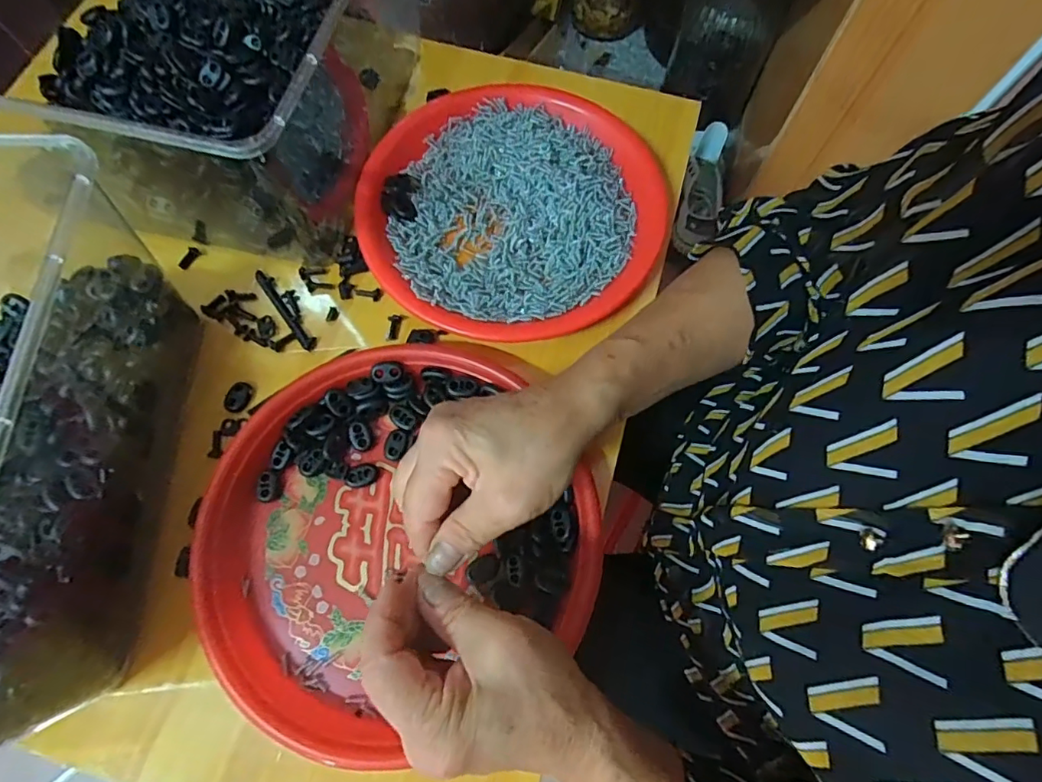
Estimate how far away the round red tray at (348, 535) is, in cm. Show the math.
Edge pixels: (402, 343), (399, 770)
Actual size ~ 26.7 cm
Size in pixels = sqrt((402 - 399)**2 + (770 - 343)**2) = 427 px
Focal length ~ 530 px
Depth = focal length * actual size / size in pixels = 530 * 26.7 / 427 = 33.1 cm
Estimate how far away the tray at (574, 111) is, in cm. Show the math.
Edge pixels: (354, 213), (669, 213)
Actual size ~ 24.0 cm
Size in pixels = 669 - 354 = 315 px
Depth = focal length * actual size / size in pixels = 530 * 24.0 / 315 = 40.4 cm
